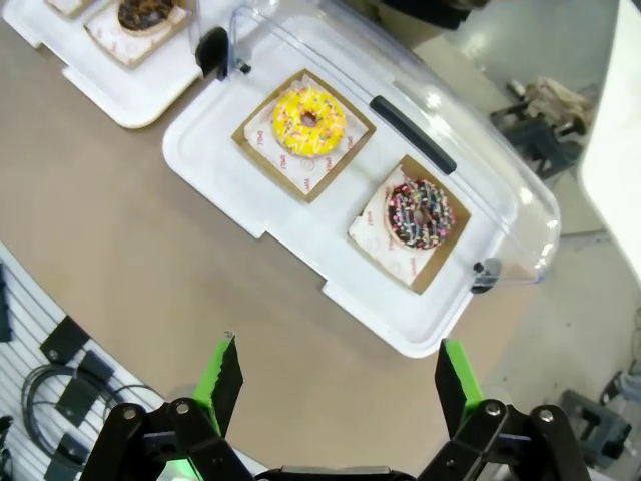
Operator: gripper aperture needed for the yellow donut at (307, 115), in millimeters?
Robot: approx. 92 mm
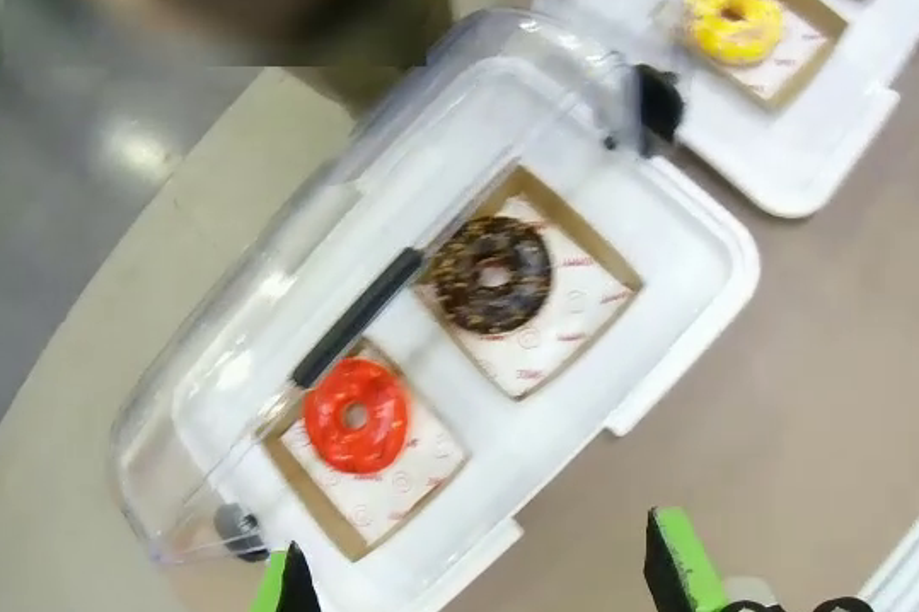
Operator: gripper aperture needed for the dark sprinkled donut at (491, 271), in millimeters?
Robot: approx. 93 mm
